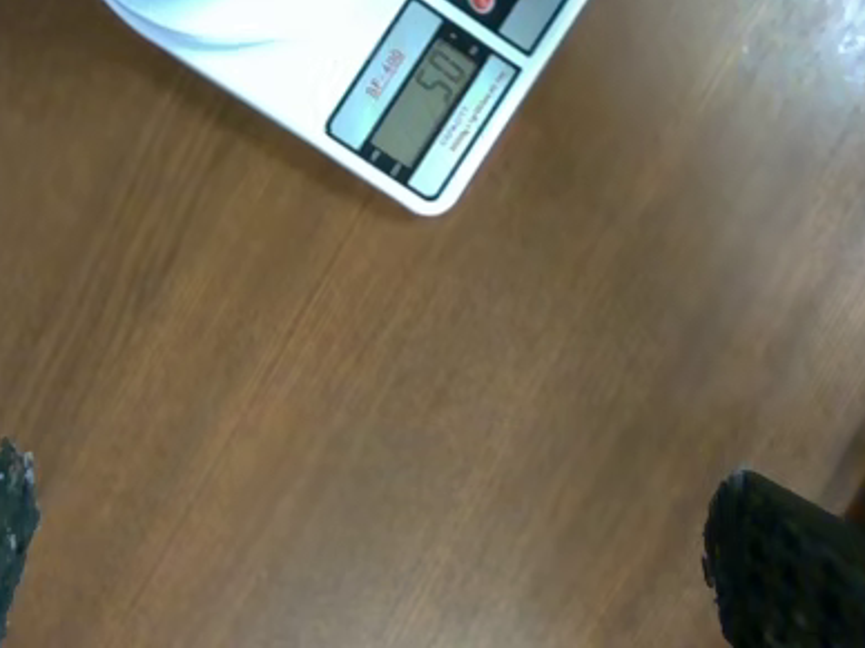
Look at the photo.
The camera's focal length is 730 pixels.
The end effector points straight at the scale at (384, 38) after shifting 0.1 centimeters right and 1.9 centimeters up.
